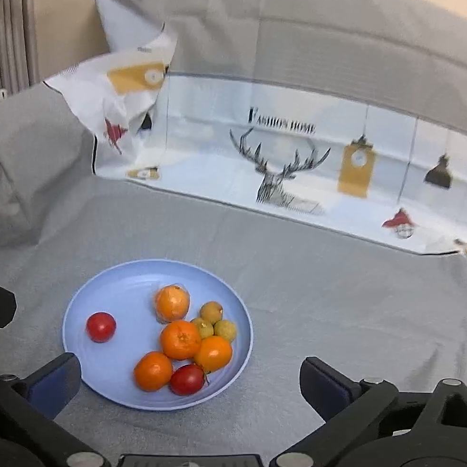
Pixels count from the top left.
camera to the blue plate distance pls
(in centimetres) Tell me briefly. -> Roughly 40.5 centimeters from the viewpoint.
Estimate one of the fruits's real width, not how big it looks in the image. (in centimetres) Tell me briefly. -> Something like 3.9 centimeters.
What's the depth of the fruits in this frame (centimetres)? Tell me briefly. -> Depth: 31.9 centimeters.
